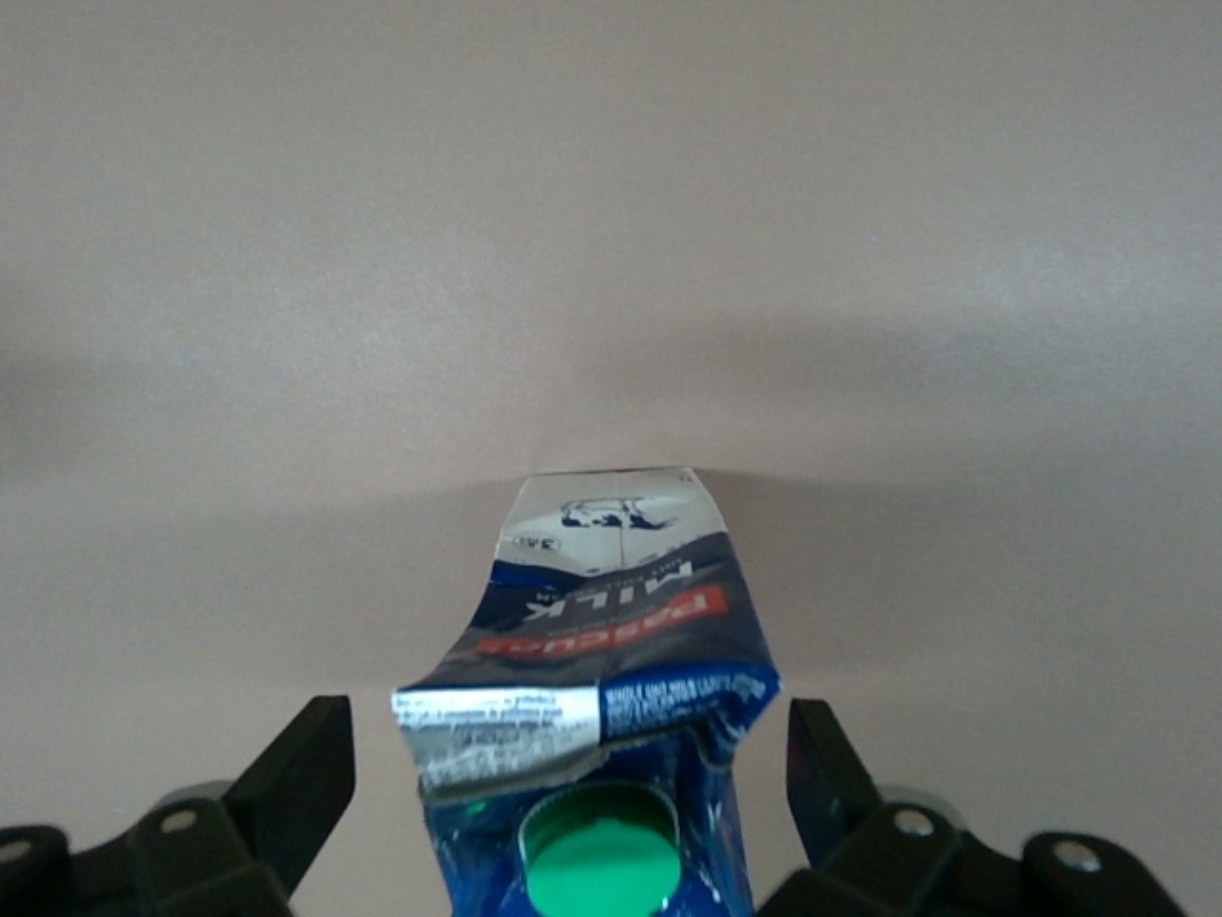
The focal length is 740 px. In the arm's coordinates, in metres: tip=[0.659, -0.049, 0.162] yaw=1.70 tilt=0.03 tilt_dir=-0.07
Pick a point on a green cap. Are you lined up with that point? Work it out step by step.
Green cap: pixel (600, 841)
Where the gripper would land: (570, 746)
Offset right in the image ≈ 0.008 m
Offset up in the image ≈ -0.002 m
Image right, in the arm's axes = (cos(yaw), sin(yaw)) = (cos(1.70), sin(1.70)) = (-0.129, 0.992)
Image up, in the arm's axes = (-sin(yaw), cos(yaw)) = (-0.992, -0.129)
Move = offset right × image right + offset up × image up = 0.008 × (-0.129, 0.992) + (-0.002) × (-0.992, -0.129) = (0.001, 0.008) m
New position = tip + move = (0.659, -0.049) + (0.001, 0.008) = (0.660, -0.041) m
Distance to move = √(0.001² + 0.008²) = 0.008 m
Lined up (within 0.02 m)? 0.008 < 0.02, so yes
